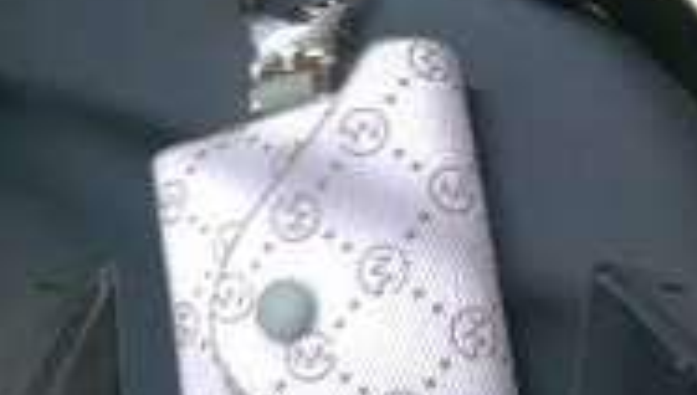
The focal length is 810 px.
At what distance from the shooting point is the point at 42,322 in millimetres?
79

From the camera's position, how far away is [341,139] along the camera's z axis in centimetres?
13.9

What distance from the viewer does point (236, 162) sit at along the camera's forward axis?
0.148m

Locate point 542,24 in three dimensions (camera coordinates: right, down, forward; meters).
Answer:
(0.036, -0.032, 0.159)

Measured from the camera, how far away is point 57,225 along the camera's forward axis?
7.43 inches

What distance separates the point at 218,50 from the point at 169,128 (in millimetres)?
21

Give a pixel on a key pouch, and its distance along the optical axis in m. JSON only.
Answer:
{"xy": [348, 381], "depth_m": 0.130}

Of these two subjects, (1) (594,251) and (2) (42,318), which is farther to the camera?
(1) (594,251)

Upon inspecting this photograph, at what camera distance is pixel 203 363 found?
142mm

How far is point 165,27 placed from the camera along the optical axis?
0.190m

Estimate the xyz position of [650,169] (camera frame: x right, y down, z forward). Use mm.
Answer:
(52, -4, 147)

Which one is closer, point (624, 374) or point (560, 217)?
point (624, 374)

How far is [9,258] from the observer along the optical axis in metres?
0.192

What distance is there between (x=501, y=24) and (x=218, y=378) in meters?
0.086

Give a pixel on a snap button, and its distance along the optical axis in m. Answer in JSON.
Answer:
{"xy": [288, 311], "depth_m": 0.133}

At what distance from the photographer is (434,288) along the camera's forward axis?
0.429 feet

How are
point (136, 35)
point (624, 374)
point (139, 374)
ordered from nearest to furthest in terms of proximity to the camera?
point (624, 374), point (139, 374), point (136, 35)

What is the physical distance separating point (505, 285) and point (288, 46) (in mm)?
66

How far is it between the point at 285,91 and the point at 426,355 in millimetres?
67
